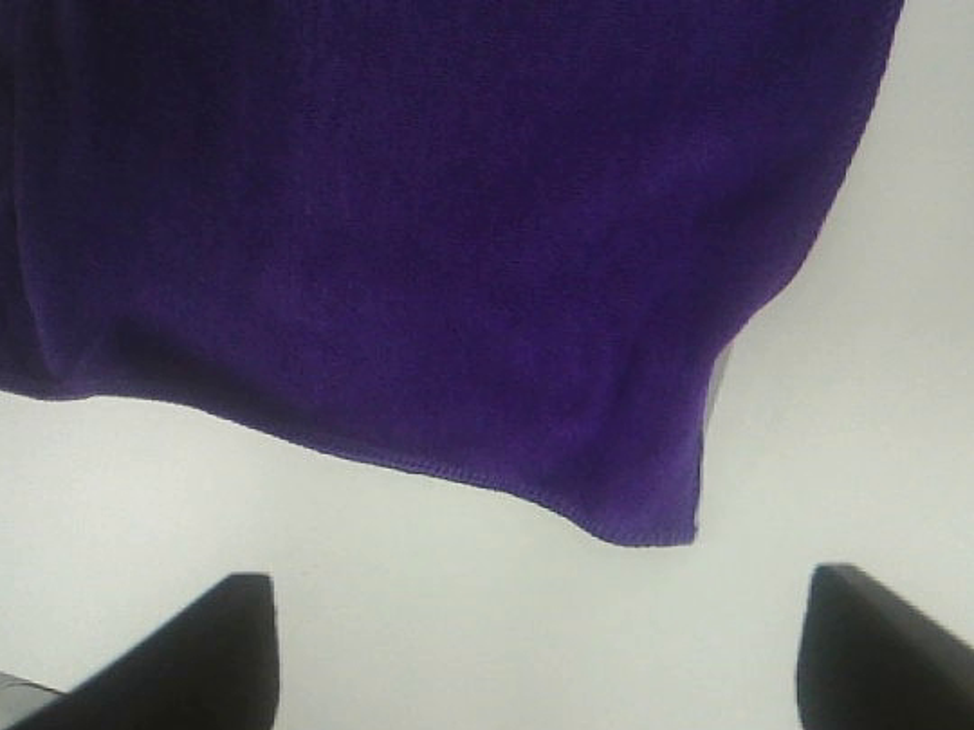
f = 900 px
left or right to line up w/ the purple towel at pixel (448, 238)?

Easy: left.

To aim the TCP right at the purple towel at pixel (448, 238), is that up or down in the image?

Shift up.

